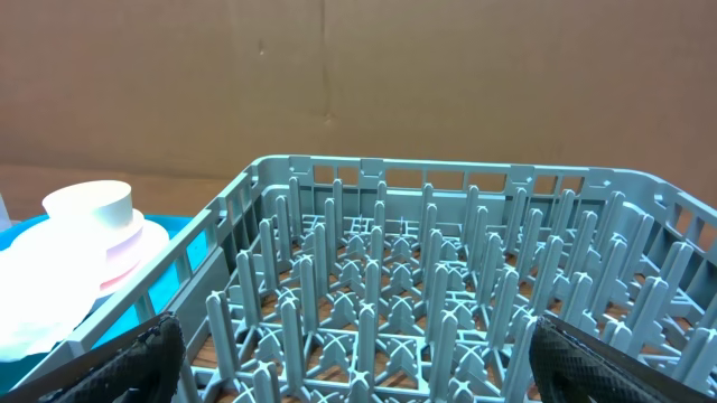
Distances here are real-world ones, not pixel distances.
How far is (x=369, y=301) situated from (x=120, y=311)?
178 mm

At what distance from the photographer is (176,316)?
27.5 cm

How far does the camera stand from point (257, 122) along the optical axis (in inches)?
24.05

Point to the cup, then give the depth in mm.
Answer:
(96, 207), 356 mm

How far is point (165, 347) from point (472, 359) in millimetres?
245

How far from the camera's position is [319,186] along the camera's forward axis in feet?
1.57

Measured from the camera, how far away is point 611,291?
360 mm

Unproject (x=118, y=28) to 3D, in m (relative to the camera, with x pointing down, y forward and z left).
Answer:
(-0.279, 0.584, 0.385)

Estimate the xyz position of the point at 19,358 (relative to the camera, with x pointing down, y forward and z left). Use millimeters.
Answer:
(133, 302, 281)

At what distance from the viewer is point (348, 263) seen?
1.266 feet

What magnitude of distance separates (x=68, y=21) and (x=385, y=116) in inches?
21.56

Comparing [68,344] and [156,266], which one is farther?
[156,266]

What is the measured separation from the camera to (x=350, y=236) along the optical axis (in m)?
0.47

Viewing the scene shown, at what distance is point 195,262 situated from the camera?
34.7 cm

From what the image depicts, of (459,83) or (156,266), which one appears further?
(459,83)

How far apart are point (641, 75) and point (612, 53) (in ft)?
0.17

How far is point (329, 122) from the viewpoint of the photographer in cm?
58.9

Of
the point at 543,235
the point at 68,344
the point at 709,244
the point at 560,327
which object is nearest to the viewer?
the point at 560,327
